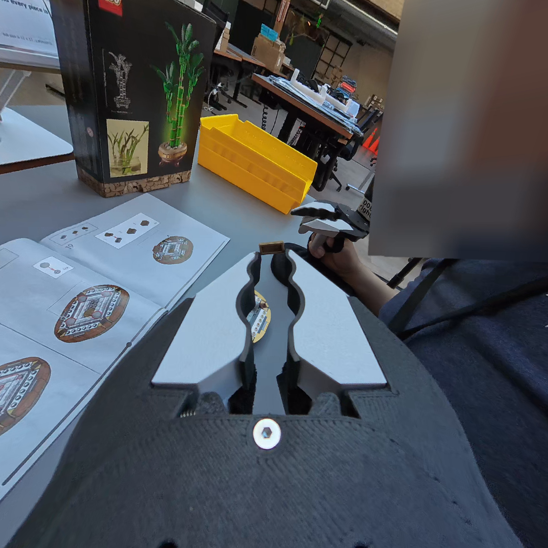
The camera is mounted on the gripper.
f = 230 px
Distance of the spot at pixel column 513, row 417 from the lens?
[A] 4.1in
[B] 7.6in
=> B
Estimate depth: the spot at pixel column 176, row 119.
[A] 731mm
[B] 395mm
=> B
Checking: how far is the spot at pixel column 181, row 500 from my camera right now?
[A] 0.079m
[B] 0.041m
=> B
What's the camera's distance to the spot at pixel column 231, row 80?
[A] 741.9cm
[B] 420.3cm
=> B
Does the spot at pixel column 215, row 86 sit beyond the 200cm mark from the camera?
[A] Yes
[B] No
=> A
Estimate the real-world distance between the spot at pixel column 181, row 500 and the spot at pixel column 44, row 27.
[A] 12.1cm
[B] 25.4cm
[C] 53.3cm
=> C
